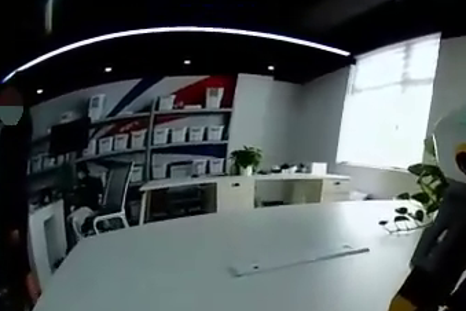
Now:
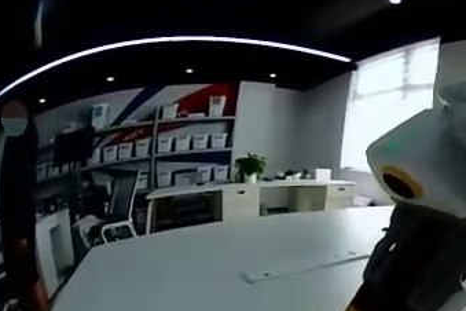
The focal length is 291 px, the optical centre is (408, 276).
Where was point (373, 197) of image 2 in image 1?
[369, 192]
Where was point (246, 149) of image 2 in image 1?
[242, 141]
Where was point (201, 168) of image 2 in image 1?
[196, 160]
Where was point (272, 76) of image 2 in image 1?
[271, 68]
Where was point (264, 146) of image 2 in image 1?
[260, 139]
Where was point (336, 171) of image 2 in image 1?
[332, 165]
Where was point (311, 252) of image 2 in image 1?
[305, 245]
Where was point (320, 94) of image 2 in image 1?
[318, 87]
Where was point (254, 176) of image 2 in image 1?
[250, 169]
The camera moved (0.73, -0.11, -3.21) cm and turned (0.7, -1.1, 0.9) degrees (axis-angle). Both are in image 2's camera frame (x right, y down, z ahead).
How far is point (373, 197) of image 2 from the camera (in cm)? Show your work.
Same point in image 1: (369, 192)
Lens distortion: small
With the camera's turn undone = (369, 192) rotated by (-0.7, 1.1, -0.9) degrees = (374, 197)
Disparity in x = 374 - 373 = 1 px, too small to triangulate
Estimated depth ≈ 393.8 cm
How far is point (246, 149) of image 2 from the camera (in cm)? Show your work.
Same point in image 1: (242, 141)
Lens distortion: too large to triangulate
Estimated depth ≈ 439.5 cm
